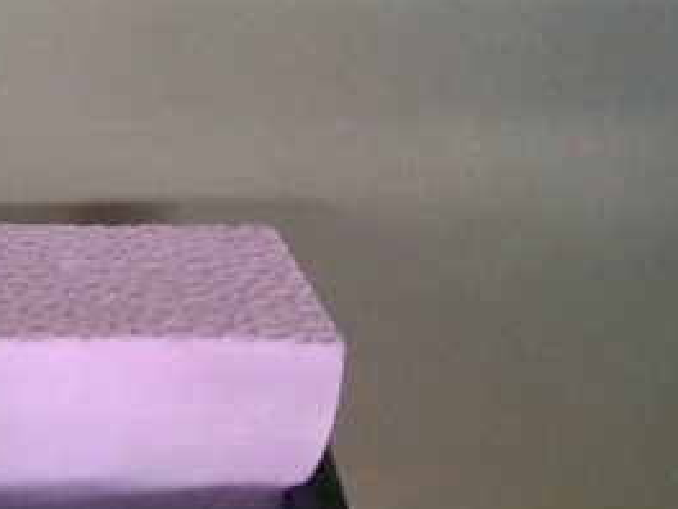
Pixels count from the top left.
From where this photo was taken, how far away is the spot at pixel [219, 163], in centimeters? 22.1
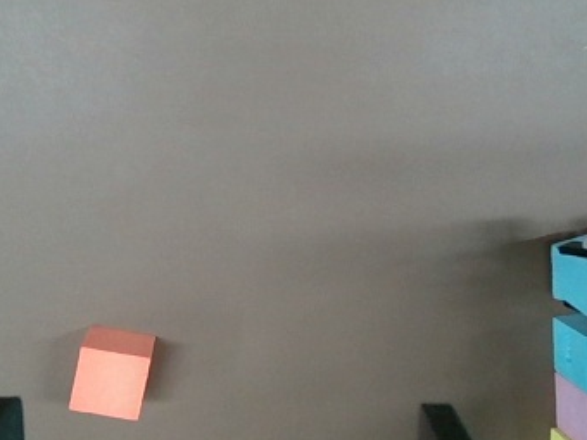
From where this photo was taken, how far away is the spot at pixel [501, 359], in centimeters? 70.7
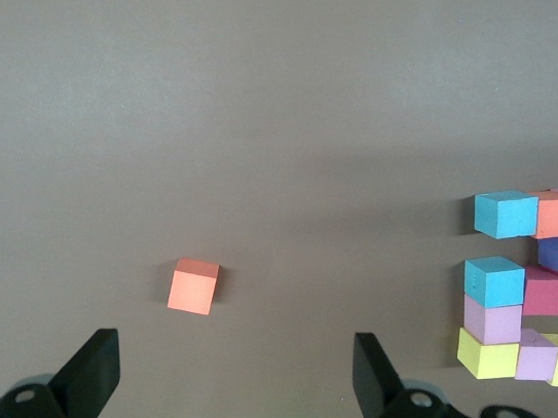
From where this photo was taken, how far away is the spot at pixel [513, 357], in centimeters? 64.9
